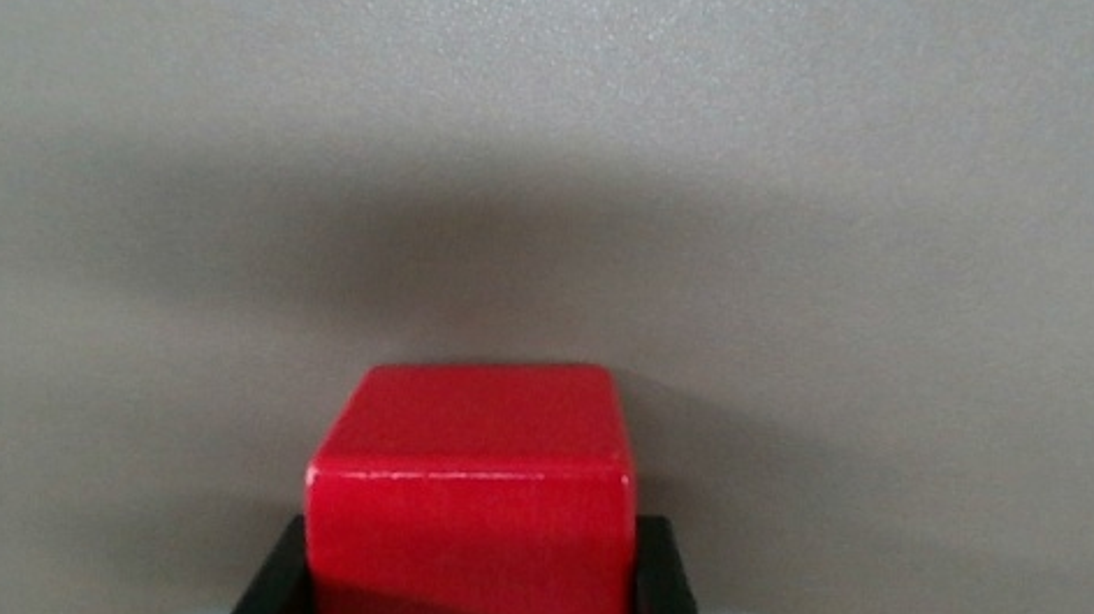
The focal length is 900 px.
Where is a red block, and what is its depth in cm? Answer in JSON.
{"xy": [471, 487], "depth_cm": 13.3}
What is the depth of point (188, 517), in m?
0.185
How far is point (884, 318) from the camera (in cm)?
17.9
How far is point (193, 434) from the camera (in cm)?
18.2
